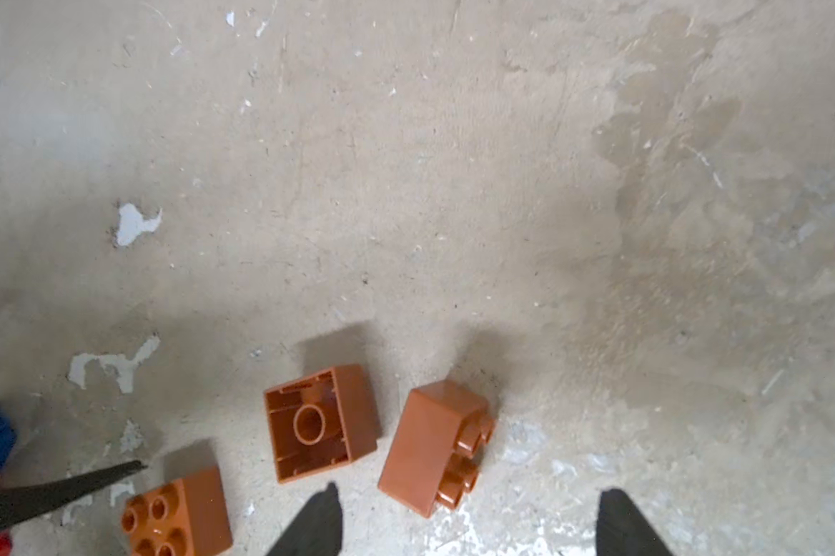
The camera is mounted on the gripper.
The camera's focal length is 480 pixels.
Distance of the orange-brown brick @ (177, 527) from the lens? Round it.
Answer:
The depth is 19 centimetres.
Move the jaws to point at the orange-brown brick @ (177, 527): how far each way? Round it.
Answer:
Move 11 centimetres to the left and 9 centimetres down.
